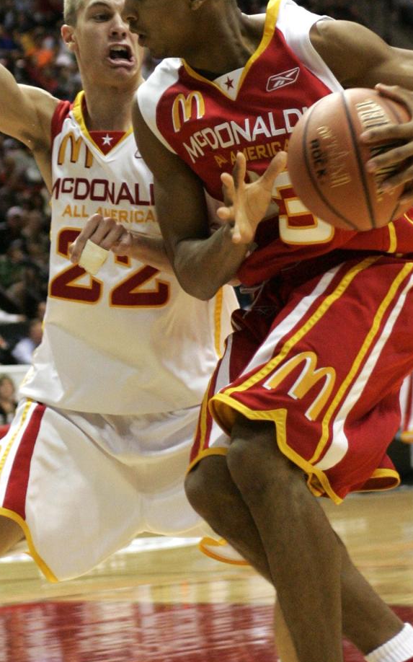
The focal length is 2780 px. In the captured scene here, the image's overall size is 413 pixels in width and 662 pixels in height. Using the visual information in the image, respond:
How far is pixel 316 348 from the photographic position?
5.23m

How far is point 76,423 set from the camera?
6696 mm

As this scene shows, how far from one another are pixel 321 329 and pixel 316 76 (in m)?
0.58

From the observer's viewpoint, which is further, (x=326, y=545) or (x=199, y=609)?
(x=199, y=609)

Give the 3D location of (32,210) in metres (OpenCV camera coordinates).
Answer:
(-1.72, -1.19, 27.48)

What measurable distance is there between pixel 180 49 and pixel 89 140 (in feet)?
4.16

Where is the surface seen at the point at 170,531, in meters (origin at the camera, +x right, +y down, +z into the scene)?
(-0.09, 0.48, 6.73)

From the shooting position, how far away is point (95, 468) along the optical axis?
6.60 meters

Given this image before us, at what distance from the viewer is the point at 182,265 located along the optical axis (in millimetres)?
5685

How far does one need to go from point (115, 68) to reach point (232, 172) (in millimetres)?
1494

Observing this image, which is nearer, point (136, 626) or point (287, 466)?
point (287, 466)

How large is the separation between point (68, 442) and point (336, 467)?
1455 millimetres

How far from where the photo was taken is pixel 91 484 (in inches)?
258

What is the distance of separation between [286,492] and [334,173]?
0.59 metres

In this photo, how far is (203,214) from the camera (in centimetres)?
582

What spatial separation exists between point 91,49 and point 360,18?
31.9 meters

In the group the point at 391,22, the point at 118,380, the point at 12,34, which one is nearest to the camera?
the point at 118,380

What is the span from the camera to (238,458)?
5140 millimetres

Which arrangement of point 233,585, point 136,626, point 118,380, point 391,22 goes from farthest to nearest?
point 391,22 > point 233,585 > point 136,626 > point 118,380

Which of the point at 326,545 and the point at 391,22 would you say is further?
the point at 391,22

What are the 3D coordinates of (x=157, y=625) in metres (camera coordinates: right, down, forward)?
(-0.18, 1.11, 10.45)

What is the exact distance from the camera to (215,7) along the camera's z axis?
5601mm

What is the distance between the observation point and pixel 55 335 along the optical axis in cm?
689
